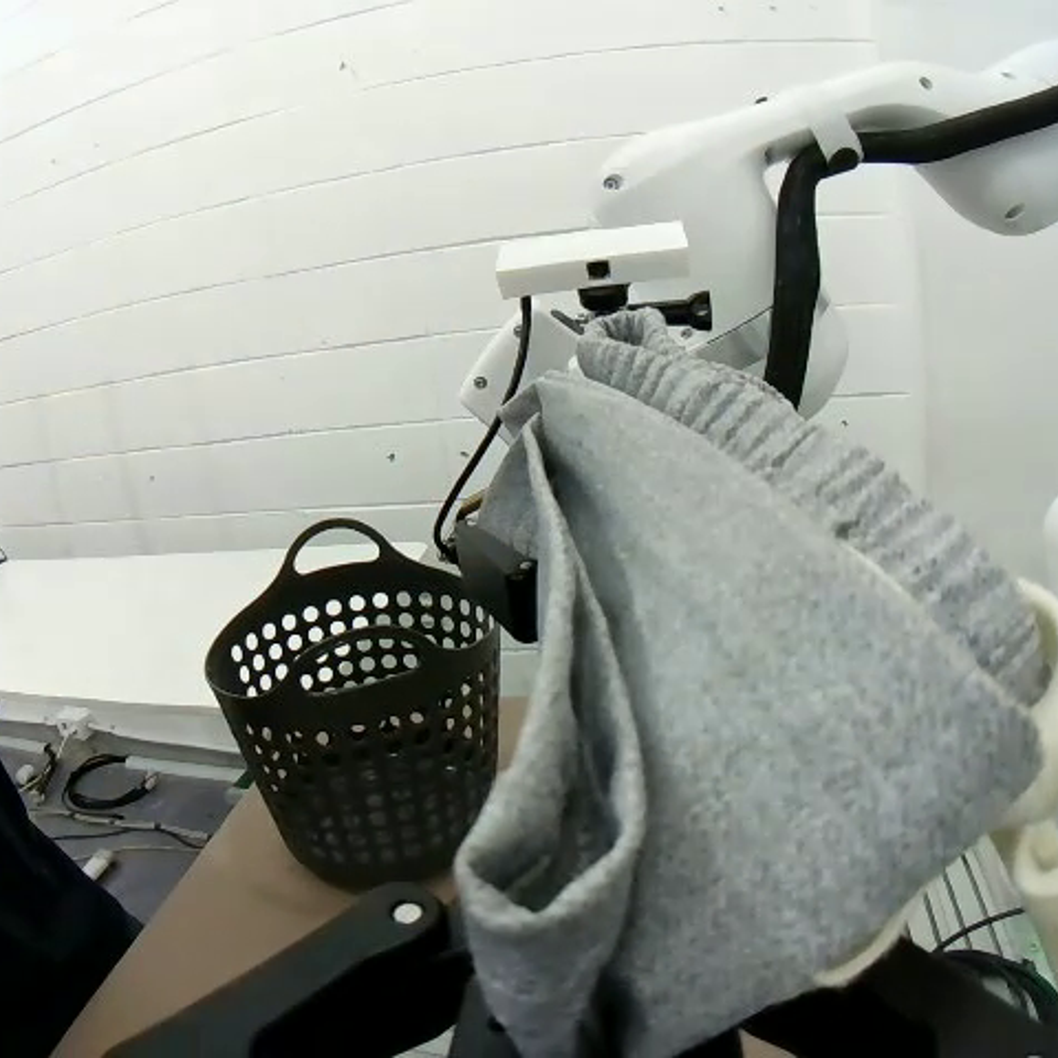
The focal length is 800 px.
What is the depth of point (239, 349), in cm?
175.5
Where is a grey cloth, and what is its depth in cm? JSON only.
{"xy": [781, 772], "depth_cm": 7.1}
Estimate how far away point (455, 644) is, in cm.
69.7
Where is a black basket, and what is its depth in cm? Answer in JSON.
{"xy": [389, 805], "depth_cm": 57.2}
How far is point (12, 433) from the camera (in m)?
1.94
